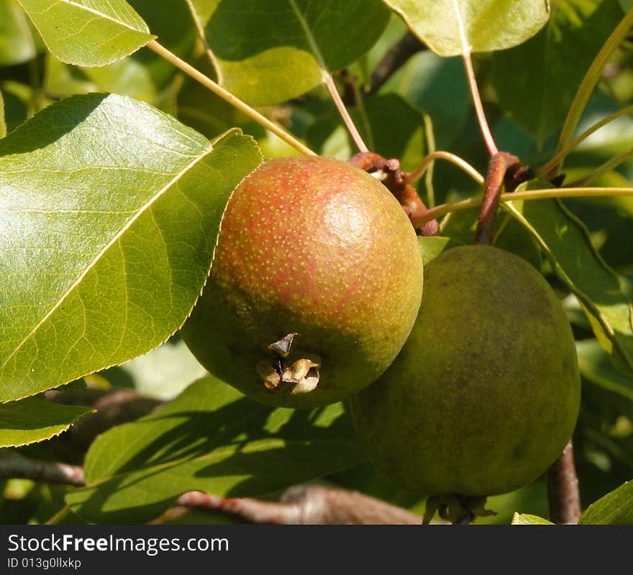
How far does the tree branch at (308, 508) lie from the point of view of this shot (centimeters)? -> I'd say 45.9 cm.
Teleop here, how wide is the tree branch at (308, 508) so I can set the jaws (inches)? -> 0.5 in
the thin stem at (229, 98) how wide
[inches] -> I'd put it at 0.1 in.
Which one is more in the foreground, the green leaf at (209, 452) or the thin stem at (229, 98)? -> Closer: the thin stem
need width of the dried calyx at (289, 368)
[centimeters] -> Something like 1.3 cm.
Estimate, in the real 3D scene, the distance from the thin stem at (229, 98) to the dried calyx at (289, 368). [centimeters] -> Close to 7.6 cm.
